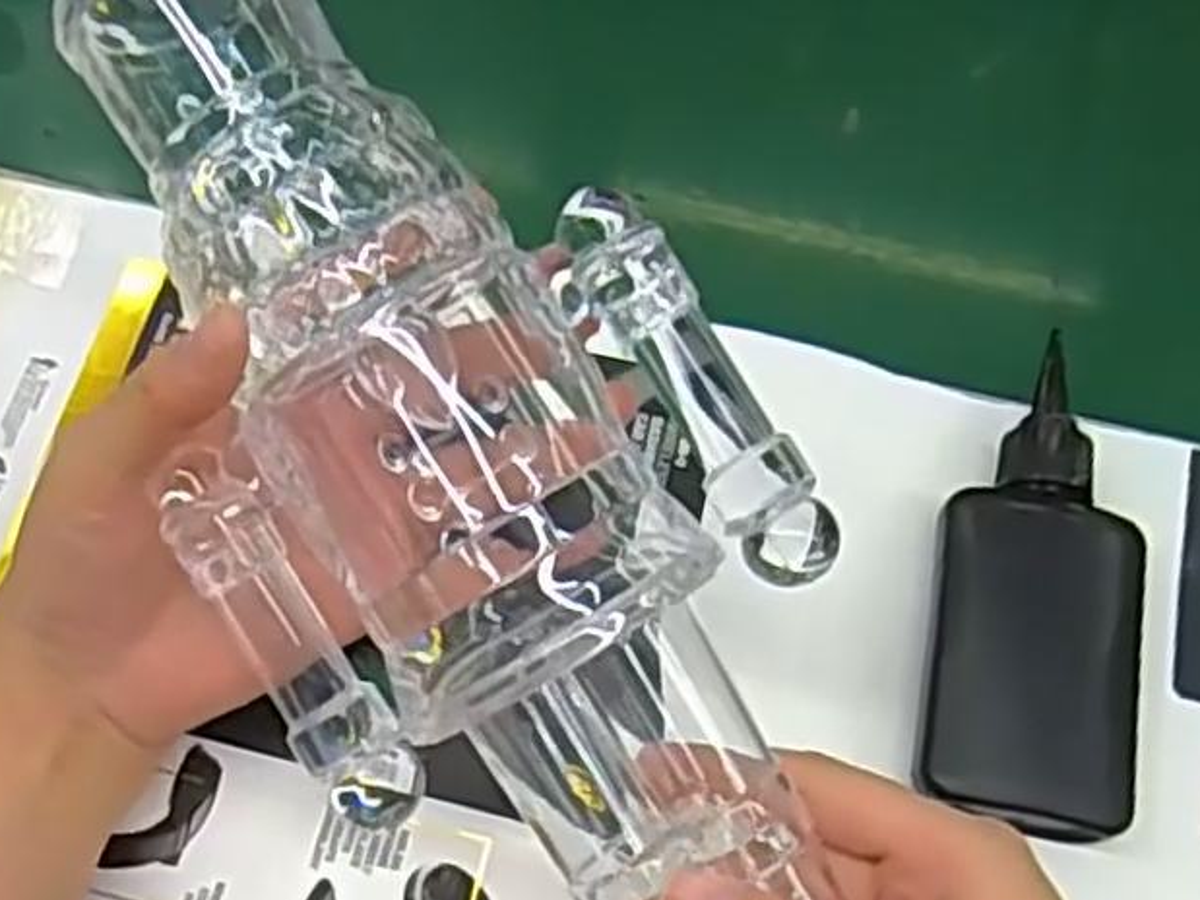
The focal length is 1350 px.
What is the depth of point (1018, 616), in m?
0.37
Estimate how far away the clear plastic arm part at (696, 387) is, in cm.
29.6
